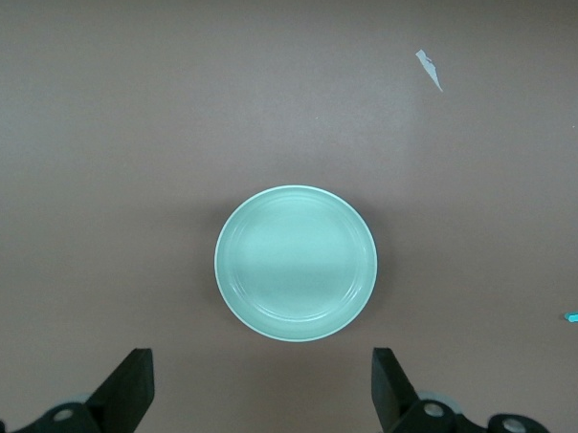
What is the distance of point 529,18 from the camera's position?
0.42 meters

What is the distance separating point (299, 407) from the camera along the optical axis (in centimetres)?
51.1

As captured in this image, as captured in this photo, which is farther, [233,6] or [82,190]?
[82,190]

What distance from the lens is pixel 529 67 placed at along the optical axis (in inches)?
17.00

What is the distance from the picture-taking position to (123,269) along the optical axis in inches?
19.42

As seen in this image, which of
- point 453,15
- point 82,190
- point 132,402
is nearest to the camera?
point 132,402

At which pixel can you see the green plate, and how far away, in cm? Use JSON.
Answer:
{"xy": [296, 262], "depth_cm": 47.7}

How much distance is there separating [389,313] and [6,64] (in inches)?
22.89

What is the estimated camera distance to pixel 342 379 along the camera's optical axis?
1.647 feet

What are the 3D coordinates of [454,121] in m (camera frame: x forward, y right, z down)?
(0.445, 0.199, -0.114)

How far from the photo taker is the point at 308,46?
440mm

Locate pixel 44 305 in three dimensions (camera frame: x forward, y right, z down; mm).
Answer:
(506, -338, 123)

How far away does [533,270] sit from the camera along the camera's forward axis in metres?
0.47

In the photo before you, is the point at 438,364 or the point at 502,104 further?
the point at 438,364

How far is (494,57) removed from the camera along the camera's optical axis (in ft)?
1.42

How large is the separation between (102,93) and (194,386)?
40.9 centimetres

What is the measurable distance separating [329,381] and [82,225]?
392 mm

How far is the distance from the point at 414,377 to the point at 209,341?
28.1 cm
